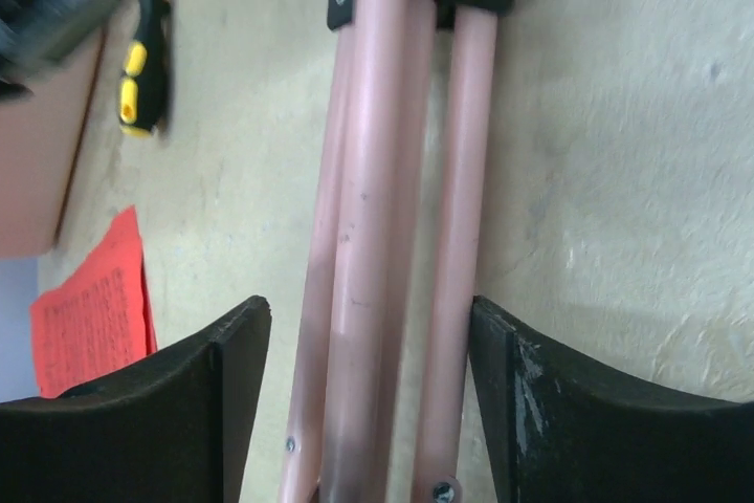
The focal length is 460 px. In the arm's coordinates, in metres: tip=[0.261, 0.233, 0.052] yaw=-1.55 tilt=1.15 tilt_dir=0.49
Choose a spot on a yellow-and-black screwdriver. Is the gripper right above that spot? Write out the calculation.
Yellow-and-black screwdriver: pixel (146, 78)
Spot straight below the gripper: (366, 305)
Offset right in the picture ~ -0.220 m
Offset up in the picture ~ 0.150 m
Picture right, in the arm's axes = (cos(yaw), sin(yaw)) = (cos(-1.55), sin(-1.55)) = (0.021, -1.000)
Picture up, in the arm's axes = (-sin(yaw), cos(yaw)) = (1.000, 0.021)
Move = offset right * picture right + offset up * picture up = -0.220 * (0.021, -1.000) + 0.150 * (1.000, 0.021) = (0.145, 0.223) m
Target = tip + move = (0.261, 0.233) + (0.145, 0.223) = (0.406, 0.456) m
Length of the move = sqrt(0.145**2 + 0.223**2) = 0.266 m
Lined up (within 0.02 m)? 0.266 >= 0.02, so no
